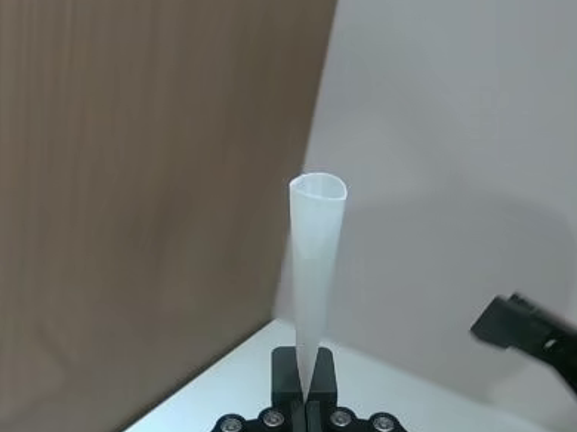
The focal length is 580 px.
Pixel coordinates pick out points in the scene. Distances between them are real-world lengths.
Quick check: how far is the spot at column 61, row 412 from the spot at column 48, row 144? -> The distance is about 8.7 inches.
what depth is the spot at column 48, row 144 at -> The spot at column 48, row 144 sits about 14.2 inches away.
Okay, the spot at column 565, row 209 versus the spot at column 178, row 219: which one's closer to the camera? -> Pretty sure it's the spot at column 178, row 219.
